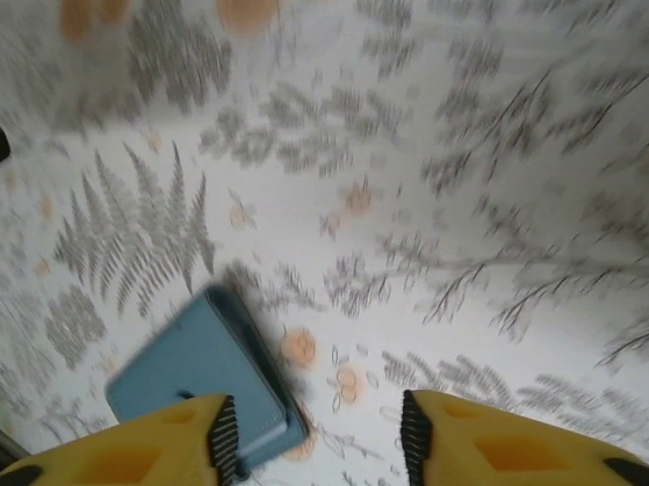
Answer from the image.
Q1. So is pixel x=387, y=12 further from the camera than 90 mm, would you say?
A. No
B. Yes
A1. B

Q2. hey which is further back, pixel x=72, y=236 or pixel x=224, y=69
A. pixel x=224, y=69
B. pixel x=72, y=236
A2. B

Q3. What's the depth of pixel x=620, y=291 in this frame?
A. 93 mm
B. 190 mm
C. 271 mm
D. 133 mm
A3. D

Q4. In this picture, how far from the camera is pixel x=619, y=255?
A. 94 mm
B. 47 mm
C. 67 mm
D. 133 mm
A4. D

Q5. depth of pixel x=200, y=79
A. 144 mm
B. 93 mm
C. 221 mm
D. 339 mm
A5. C

